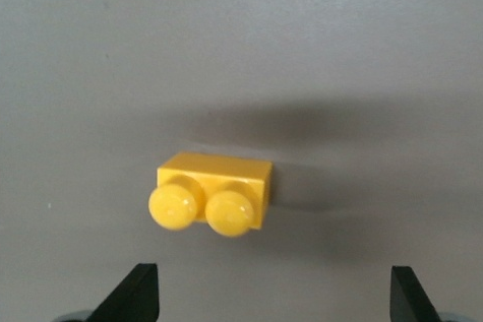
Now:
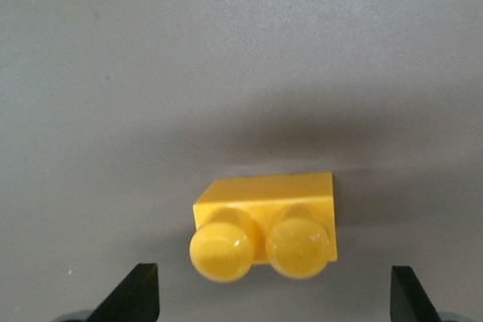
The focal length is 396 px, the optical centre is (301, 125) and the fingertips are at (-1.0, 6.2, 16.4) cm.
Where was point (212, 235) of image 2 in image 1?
[167, 193]
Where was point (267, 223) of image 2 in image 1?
[211, 192]
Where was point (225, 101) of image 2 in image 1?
[198, 91]
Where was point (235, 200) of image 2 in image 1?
[190, 170]
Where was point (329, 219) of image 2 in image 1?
[258, 197]
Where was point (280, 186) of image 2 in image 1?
[227, 165]
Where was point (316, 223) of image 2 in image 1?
[247, 198]
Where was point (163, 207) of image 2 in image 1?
[134, 165]
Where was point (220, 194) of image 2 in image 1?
[180, 164]
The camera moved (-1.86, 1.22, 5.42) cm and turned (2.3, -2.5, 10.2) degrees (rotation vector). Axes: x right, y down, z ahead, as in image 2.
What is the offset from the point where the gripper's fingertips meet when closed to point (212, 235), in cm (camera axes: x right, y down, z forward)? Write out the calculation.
Match in image 1: (167, 193)
Lens distortion: small
Corrected for the turn = (167, 193) rotated by (-2.3, 2.5, -10.2) degrees = (200, 230)
Disparity in x = 200 - 212 = -12 px
Pixels from centre = 200 - 301 = -101 px
Depth = (focal length * move right - pixels from centre * move ahead) / disparity = (396 * (-1.86) - (-101) * 5.42) / (-12) = (-736.56 - (-547.42)) / (-12) = -189.14 / (-12) = 15.8 cm
Right of the camera = (x - centre x) * depth / focal length = (212 - 301) * 15.8 / 396 = -3.6 cm
Down from the camera = (y - centre y) * depth / focal length = (235 - 125) * 15.8 / 396 = 4.4 cm
From the fingertips = (right, down, depth) - fingertips = (-3.6, 4.4, 15.8) - (-1.0, 6.2, 16.4) = (-2.6, -1.8, -0.6) cm
Between the fingers? no
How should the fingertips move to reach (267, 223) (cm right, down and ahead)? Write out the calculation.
Match in image 1: (211, 192)
Lens distortion: small
Corrected for the turn = (211, 192) rotated by (-2.3, 2.5, -10.2) degrees = (243, 221)
Disparity in x = 243 - 267 = -24 px
Pixels from centre = 243 - 301 = -58 px
Depth = (focal length * move right - pixels from centre * move ahead) / disparity = (396 * (-1.86) - (-58) * 5.42) / (-24) = (-736.56 - (-314.36)) / (-24) = -422.2 / (-24) = 17.6 cm
Right of the camera = (x - centre x) * depth / focal length = (267 - 301) * 17.6 / 396 = -1.5 cm
Down from the camera = (y - centre y) * depth / focal length = (223 - 125) * 17.6 / 396 = 4.4 cm
From the fingertips = (right, down, depth) - fingertips = (-1.5, 4.4, 17.6) - (-1.0, 6.2, 16.4) = (-0.5, -1.8, 1.2) cm
Between the fingers? maybe
